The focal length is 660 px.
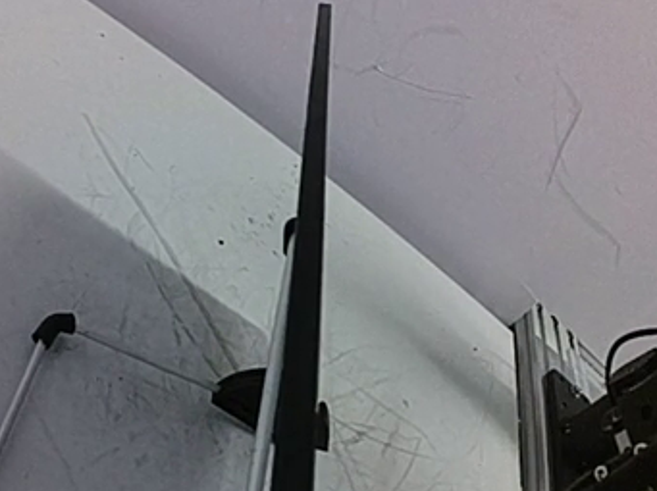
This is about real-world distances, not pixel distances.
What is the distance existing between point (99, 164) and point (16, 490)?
254mm

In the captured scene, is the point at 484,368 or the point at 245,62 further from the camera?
the point at 245,62

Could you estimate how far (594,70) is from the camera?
0.591 m

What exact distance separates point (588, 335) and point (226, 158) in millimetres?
452

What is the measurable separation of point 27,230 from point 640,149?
0.561 metres

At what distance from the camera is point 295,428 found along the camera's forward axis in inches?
3.70

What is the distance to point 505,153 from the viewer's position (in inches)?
25.36

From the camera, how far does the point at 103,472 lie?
280mm

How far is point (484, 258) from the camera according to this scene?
0.697 meters

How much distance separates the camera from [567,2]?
0.570 meters

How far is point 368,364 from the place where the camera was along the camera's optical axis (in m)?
0.479

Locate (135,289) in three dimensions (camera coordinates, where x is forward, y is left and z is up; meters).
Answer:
(0.379, 0.115, -0.025)

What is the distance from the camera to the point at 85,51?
54.0 cm

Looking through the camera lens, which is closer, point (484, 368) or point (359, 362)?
point (359, 362)

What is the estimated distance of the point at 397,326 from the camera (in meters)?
0.542

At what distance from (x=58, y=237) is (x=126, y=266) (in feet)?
0.149

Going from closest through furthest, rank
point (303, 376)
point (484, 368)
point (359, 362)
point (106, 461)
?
point (303, 376)
point (106, 461)
point (359, 362)
point (484, 368)

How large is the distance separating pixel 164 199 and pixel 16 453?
0.237 meters

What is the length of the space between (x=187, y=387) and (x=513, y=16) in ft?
1.499

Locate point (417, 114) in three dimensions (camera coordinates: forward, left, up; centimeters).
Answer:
(64.6, -8.9, 13.1)

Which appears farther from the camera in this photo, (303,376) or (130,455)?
(130,455)

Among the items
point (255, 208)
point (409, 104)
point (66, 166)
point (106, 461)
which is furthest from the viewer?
point (409, 104)

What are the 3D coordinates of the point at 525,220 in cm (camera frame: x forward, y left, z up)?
(67.0, -20.6, 2.9)
